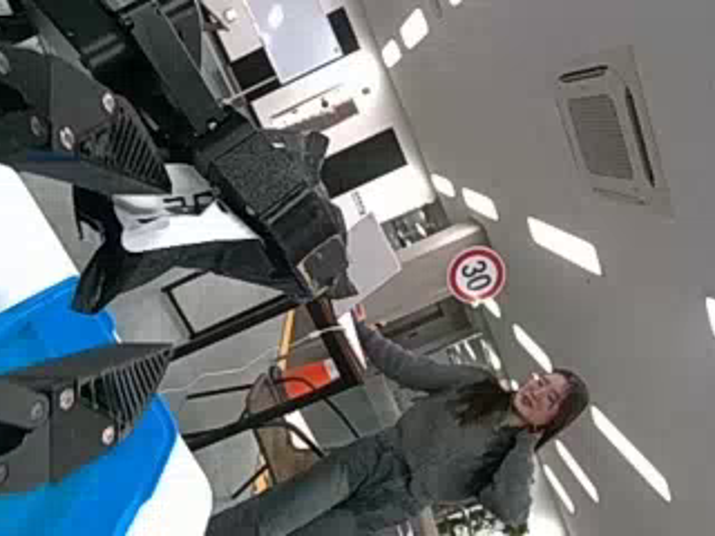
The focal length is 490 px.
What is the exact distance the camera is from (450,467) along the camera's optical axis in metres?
1.48

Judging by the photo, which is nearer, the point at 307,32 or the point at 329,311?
the point at 329,311

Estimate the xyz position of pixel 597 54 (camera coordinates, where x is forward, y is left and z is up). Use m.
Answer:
(2.744, -1.323, 1.183)

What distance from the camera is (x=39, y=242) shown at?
0.60m

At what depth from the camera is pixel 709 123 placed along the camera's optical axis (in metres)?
2.25

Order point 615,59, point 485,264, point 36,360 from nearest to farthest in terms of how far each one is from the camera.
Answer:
point 36,360 → point 615,59 → point 485,264

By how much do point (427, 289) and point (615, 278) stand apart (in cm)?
306.4

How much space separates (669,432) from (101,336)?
4.34 m

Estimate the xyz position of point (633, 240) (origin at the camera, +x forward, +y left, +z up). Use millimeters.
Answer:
(3176, -1746, 178)

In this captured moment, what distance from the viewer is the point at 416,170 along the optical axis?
23.129 feet

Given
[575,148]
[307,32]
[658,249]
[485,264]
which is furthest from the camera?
[307,32]

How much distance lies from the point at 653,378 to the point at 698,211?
1.63m

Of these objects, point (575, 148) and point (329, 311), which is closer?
point (329, 311)

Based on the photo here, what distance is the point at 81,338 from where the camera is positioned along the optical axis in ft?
1.81

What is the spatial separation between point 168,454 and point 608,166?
3171 mm

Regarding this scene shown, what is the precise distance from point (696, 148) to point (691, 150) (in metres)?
0.03

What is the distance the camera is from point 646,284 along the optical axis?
323.7cm

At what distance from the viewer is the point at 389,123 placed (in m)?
6.76

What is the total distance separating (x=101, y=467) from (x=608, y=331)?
13.677 ft

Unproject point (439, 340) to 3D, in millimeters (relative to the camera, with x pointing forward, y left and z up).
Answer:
(8017, -1311, -1185)

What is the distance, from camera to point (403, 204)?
7165 mm

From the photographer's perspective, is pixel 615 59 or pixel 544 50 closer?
pixel 615 59

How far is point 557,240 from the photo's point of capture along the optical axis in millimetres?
4150
